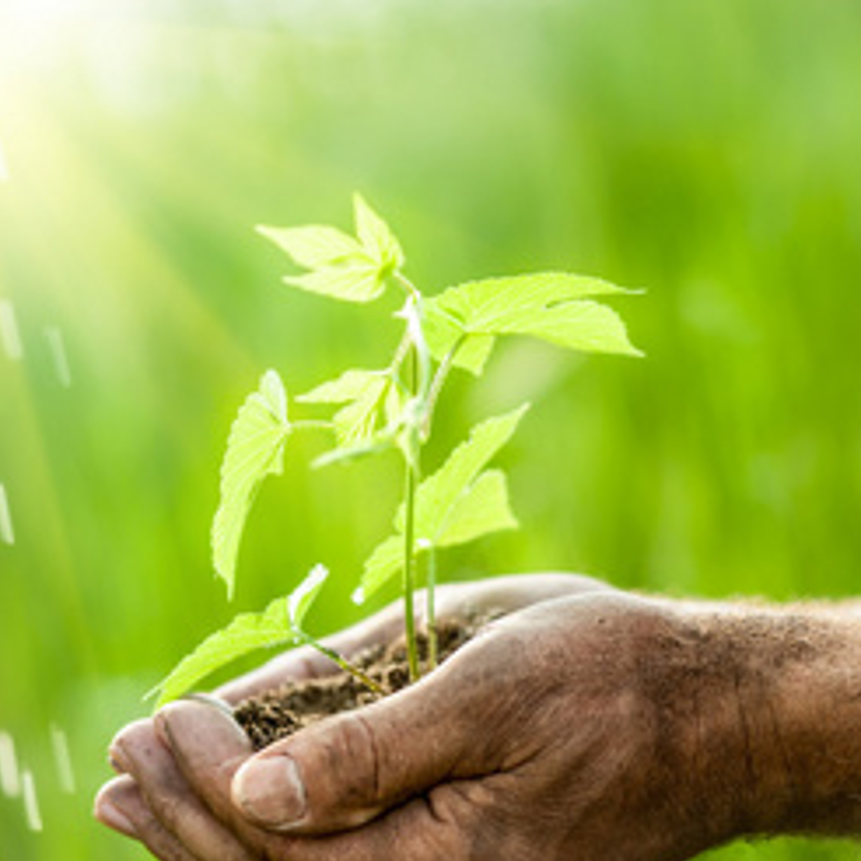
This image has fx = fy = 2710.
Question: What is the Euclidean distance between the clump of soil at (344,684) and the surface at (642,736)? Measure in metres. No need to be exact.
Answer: 0.10 m

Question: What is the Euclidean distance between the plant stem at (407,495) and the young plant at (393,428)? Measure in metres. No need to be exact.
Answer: 0.03 m

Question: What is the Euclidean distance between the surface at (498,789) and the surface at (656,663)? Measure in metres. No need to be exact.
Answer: 0.06 m

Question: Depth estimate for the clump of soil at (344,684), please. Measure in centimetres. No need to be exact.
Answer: 81 cm

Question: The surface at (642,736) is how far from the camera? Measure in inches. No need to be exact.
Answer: 30 in

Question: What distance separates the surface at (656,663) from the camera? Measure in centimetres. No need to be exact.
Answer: 76 cm

